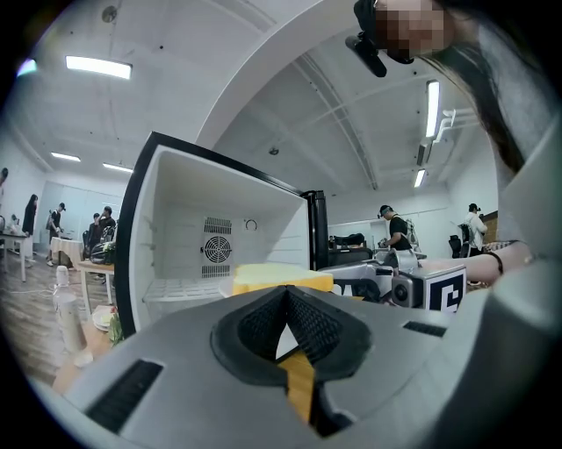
The camera's distance to pixel 370,192 comes out to 4.2 meters.
The depth at pixel 264,176 is 0.3 meters.
Between pixel 355,130 and pixel 306,188, the one closer to the camera is pixel 355,130.
